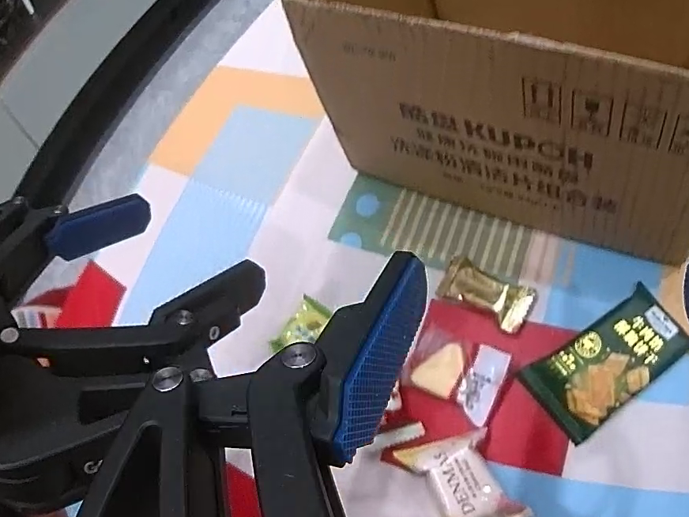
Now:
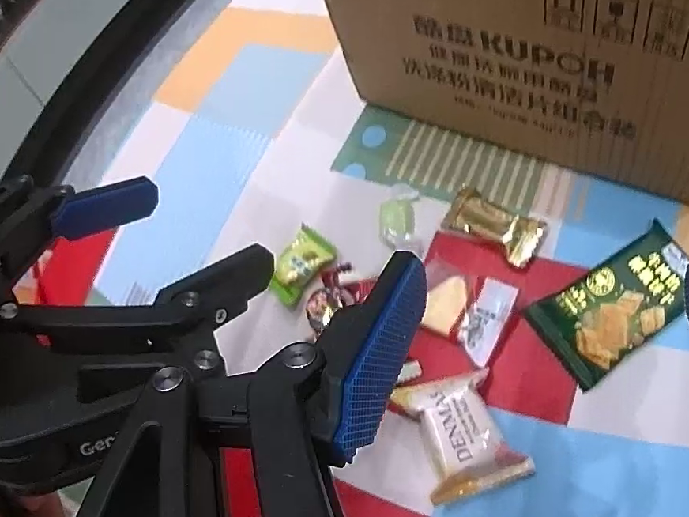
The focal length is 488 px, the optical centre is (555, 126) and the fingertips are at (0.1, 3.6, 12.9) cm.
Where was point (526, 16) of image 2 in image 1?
[506, 108]
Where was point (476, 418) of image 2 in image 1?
[477, 474]
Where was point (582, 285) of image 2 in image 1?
[571, 349]
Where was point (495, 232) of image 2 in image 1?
[486, 301]
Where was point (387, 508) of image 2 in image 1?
out of view
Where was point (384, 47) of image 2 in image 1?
[372, 126]
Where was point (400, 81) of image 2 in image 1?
[390, 155]
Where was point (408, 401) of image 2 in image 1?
[414, 461]
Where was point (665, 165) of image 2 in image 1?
[647, 234]
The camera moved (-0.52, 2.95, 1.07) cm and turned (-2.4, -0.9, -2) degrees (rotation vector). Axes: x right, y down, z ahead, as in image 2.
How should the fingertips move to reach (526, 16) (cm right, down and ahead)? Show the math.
In image 1: (506, 108)
Lens distortion: small
Without the rotation = (506, 108) rotated by (2.4, 0.9, 2) degrees = (515, 86)
Parallax in y = 86 - 16 = 70 px
Pixels from centre = 86 - 126 = -40 px
Depth = (focal length × move down - pixels from centre × move ahead) / parallax = (488 × 2.95 - (-40) × 1.07) / 70 = (1439.6 - (-42.8)) / 70 = 1482.4 / 70 = 21.2 cm
Right of the camera ≈ -1.3 cm
Down from the camera ≈ -4.9 cm
From the fingertips = (right, down, depth) - fingertips = (-1.3, -4.9, 21.2) - (0.1, 3.6, 12.9) = (-1.4, -8.5, 8.3) cm
Would the fingertips close on that exact spot? no
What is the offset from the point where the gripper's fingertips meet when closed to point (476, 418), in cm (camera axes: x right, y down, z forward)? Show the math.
In image 1: (477, 474)
Lens distortion: too large to triangulate
Estimated depth ≈ 18.3 cm
Right of the camera ≈ -3.4 cm
Down from the camera ≈ 12.7 cm
From the fingertips = (right, down, depth) - fingertips = (-3.4, 12.7, 18.3) - (0.1, 3.6, 12.9) = (-3.5, 9.1, 5.4) cm
Would the fingertips close on that exact spot? no
